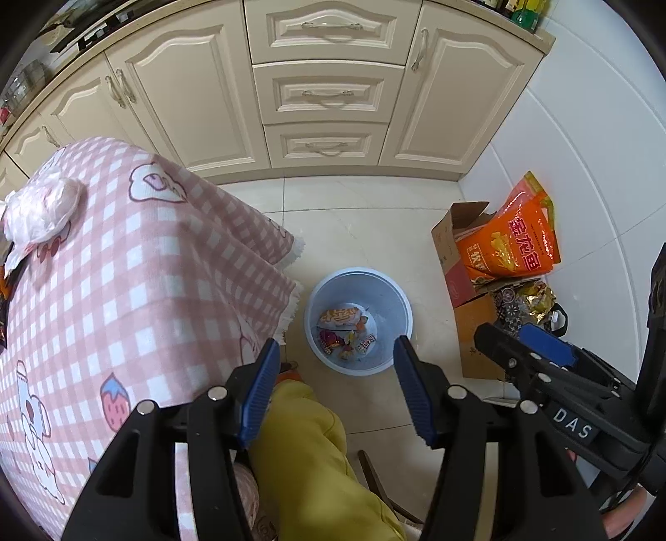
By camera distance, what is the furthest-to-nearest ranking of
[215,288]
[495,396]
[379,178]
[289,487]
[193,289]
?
[379,178]
[495,396]
[289,487]
[215,288]
[193,289]

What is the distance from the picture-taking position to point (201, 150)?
73.0cm

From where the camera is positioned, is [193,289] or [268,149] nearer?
[193,289]

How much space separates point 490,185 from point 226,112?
3.129 feet

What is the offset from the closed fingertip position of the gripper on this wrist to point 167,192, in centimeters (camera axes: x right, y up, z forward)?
(-11.1, 9.2, 0.6)

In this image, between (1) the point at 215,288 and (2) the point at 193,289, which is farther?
(1) the point at 215,288

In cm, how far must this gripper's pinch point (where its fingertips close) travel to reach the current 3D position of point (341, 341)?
65.7

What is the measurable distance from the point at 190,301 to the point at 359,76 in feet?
2.31

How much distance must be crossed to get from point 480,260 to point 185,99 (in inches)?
40.56

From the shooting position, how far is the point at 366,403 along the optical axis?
75.2 cm

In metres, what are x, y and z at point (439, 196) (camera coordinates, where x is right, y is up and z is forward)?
(0.449, 0.357, 1.002)

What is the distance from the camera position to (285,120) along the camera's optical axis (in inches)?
26.36

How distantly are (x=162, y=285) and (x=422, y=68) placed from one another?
2.505 ft

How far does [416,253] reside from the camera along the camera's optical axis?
0.91 meters

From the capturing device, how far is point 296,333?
2.639 feet

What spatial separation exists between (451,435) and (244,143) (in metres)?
0.92

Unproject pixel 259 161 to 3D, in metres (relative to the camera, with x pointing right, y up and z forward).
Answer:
(-0.278, 0.430, 0.841)

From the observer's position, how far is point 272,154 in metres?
0.82

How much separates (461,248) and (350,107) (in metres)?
0.58

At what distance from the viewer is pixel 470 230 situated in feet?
2.60

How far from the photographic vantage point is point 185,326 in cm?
11.1

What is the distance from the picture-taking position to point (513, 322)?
1.799 feet

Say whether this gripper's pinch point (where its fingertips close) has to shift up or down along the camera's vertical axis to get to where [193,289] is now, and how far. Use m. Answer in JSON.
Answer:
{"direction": "up", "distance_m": 0.029}

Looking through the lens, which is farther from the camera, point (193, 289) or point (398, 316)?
point (398, 316)

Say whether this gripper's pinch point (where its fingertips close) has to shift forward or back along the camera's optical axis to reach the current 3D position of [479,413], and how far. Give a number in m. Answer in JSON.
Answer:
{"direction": "back", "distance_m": 0.067}

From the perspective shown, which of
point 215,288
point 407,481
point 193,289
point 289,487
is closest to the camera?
point 193,289

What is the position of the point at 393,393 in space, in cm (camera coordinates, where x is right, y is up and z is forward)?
(19.1, -37.4, 76.6)
